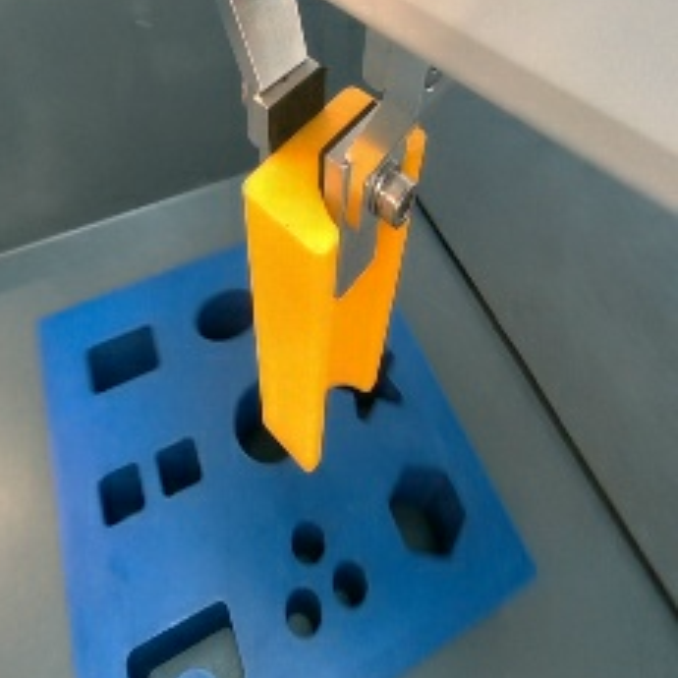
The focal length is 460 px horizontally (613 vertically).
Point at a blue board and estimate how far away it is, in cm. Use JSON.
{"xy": [193, 537], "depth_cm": 24.2}
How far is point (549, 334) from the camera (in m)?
0.340
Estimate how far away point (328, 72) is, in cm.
43.0
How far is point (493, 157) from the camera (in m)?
0.377
